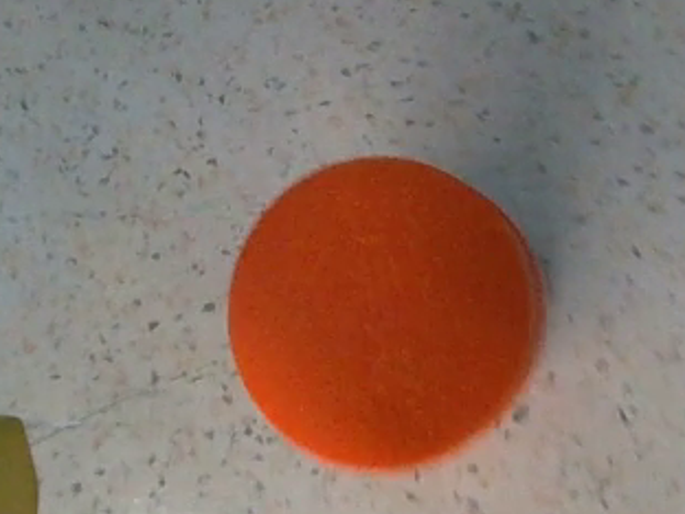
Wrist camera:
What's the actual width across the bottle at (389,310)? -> 5.0 cm.
